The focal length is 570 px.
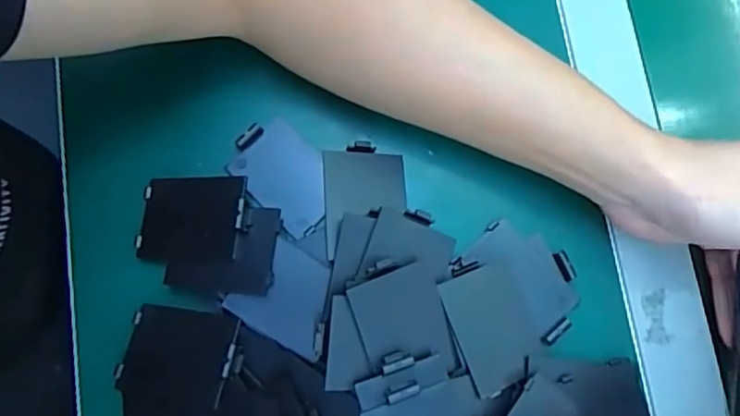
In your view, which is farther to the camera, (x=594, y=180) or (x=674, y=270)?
(x=674, y=270)

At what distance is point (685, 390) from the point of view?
304mm

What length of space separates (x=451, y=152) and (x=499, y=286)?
77 mm

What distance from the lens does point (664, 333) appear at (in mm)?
308

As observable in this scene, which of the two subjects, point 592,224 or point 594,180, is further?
point 592,224

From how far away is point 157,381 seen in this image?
28.9 centimetres

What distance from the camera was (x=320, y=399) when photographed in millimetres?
283

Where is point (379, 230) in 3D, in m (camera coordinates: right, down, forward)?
(0.005, 0.012, 0.293)

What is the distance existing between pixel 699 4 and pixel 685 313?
573 millimetres

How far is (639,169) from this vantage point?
0.869 ft

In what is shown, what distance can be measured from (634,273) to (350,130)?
6.86 inches

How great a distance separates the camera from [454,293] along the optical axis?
306 mm

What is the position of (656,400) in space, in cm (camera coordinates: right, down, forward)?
(15.0, 10.1, 30.1)

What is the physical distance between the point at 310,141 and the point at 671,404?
241 mm

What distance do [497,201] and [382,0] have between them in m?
0.12

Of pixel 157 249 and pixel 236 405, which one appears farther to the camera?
pixel 157 249

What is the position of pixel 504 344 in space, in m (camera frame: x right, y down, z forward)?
(0.071, 0.072, 0.301)

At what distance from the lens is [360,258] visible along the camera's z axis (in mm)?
288

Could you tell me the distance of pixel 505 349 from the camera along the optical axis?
30.0 cm

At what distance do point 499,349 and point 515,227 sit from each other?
2.61 inches

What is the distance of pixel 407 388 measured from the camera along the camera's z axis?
27.7 centimetres
